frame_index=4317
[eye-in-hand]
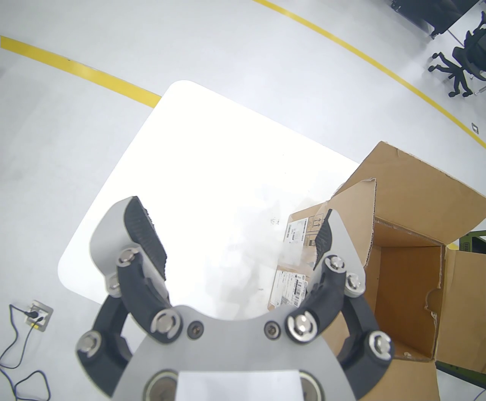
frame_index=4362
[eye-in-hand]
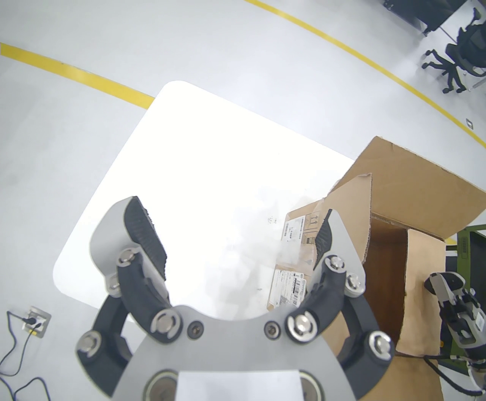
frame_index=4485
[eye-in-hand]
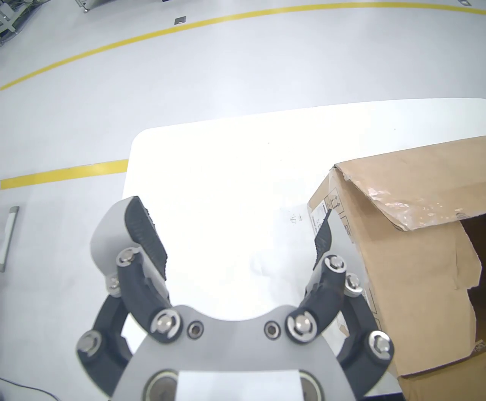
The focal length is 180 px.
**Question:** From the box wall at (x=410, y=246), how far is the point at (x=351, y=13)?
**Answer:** They're about 229.9 centimeters apart.

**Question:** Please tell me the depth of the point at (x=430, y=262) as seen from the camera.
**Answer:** Maybe 17.8 centimeters.

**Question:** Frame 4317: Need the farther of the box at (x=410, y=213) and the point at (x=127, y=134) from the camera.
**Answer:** The point at (x=127, y=134) is more distant.

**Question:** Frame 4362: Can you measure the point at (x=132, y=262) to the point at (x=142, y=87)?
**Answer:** Straight line: 142.9 centimeters.

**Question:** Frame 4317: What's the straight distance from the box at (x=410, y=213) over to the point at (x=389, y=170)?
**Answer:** It's about 11.9 centimeters.

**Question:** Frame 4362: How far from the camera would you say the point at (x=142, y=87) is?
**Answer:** About 113.6 centimeters from the camera.

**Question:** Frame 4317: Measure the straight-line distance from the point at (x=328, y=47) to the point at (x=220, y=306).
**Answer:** Roughly 219.9 centimeters in a straight line.

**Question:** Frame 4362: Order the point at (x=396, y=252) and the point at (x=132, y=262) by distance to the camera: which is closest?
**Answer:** the point at (x=132, y=262)

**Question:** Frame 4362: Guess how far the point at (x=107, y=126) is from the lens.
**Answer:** 104.0 centimeters, roughly.

